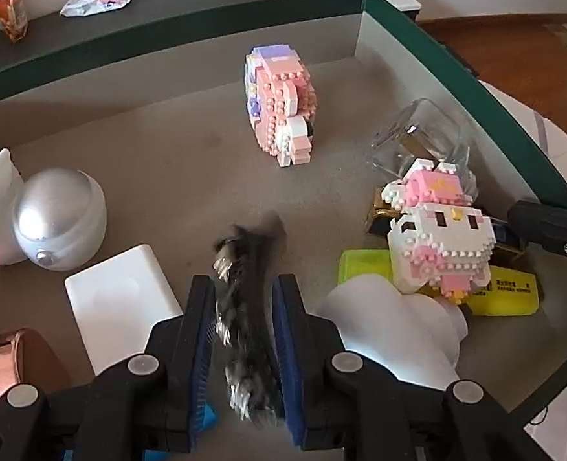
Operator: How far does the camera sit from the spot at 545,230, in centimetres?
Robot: 14.8 centimetres
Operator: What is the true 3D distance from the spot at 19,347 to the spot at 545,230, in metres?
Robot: 0.210 metres
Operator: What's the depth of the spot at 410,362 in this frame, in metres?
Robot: 0.110 metres
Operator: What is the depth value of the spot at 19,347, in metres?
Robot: 0.110 metres
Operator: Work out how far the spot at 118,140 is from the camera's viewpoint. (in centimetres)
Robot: 20.8 centimetres
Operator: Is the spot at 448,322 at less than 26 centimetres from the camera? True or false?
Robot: true
